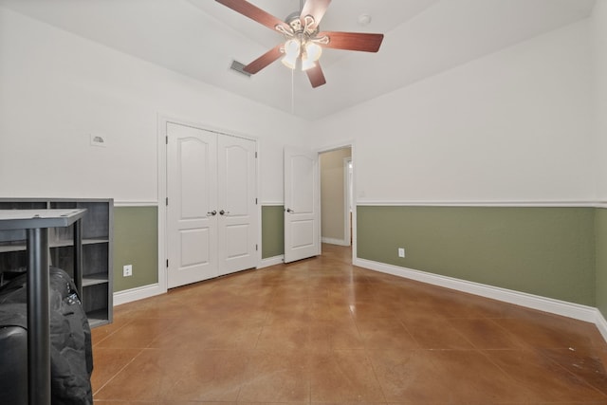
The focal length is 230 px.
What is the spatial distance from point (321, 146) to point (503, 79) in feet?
8.38

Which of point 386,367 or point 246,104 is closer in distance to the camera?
point 386,367

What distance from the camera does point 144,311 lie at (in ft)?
7.18

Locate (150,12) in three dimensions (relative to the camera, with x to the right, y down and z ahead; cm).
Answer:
(-146, -181, 217)

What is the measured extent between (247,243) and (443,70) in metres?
3.45

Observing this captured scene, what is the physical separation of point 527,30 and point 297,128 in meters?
3.05

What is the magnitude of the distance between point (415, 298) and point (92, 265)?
323cm

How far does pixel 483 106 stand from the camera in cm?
246

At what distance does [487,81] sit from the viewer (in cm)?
243

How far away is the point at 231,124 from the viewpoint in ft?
10.8

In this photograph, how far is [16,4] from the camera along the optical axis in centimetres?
186

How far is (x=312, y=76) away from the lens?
2.40m

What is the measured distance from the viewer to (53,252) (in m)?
1.93

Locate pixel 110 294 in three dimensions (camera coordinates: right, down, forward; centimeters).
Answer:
(-170, 81, 201)

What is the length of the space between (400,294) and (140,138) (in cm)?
336

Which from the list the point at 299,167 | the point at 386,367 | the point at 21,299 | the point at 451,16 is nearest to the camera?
the point at 21,299

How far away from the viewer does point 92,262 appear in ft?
7.06

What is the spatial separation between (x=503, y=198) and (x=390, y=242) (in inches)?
54.0

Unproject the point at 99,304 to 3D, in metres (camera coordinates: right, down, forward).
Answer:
(-1.91, 0.96, 2.13)

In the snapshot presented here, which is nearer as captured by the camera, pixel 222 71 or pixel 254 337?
pixel 254 337

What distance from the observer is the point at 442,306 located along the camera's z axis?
223 centimetres

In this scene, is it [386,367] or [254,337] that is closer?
[386,367]

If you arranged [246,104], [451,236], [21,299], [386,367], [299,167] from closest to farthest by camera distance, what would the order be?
[21,299] → [386,367] → [451,236] → [246,104] → [299,167]
